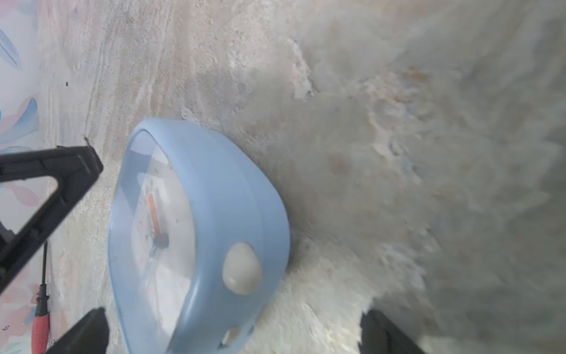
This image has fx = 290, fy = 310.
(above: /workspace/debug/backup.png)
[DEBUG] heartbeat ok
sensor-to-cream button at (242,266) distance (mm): 88
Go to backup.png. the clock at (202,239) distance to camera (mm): 85
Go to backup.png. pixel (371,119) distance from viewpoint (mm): 102
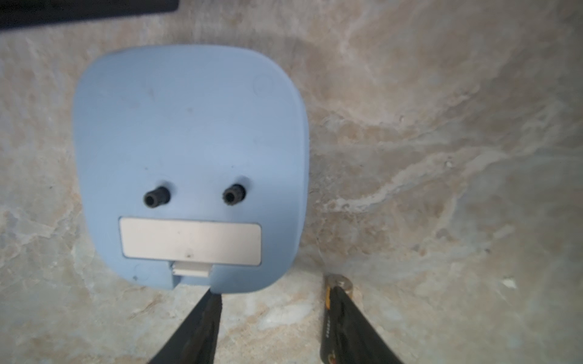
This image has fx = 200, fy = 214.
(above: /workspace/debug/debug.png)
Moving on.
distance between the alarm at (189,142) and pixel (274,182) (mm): 34
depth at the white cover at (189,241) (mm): 83
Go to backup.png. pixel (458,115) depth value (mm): 88
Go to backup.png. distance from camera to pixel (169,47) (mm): 171
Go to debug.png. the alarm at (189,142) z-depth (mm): 76
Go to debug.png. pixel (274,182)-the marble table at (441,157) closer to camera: pixel (274,182)
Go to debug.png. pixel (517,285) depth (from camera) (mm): 116
